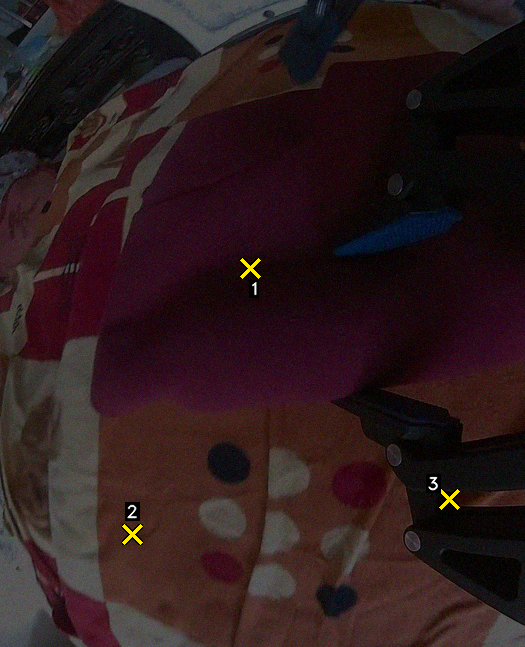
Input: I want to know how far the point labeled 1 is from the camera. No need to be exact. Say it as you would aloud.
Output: thirteen centimetres
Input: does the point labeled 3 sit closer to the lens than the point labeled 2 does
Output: yes
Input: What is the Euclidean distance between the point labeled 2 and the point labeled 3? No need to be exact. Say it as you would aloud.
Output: twenty-four centimetres
